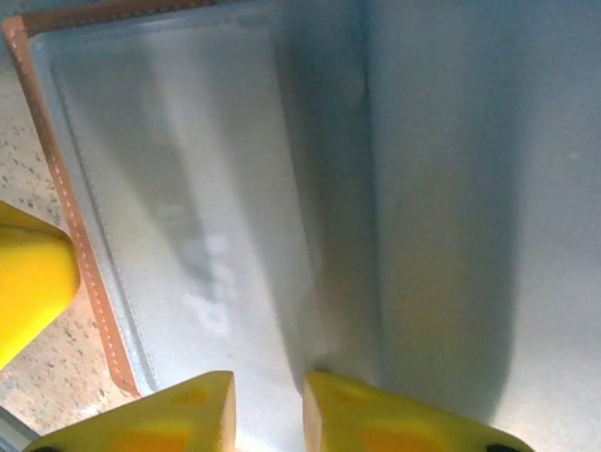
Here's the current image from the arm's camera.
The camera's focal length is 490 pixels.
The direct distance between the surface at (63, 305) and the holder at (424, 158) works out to 83 millimetres.
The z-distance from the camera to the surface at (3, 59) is 117 millimetres.
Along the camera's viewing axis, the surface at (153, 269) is 107 millimetres out.
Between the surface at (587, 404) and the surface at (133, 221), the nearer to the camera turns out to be the surface at (587, 404).
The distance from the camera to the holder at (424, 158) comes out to 66 millimetres.
